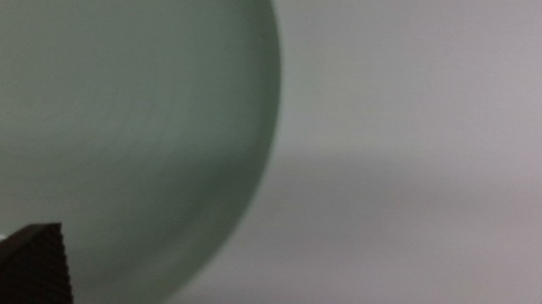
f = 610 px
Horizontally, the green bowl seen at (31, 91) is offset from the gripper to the left.
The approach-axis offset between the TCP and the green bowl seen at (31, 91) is 119 millimeters.
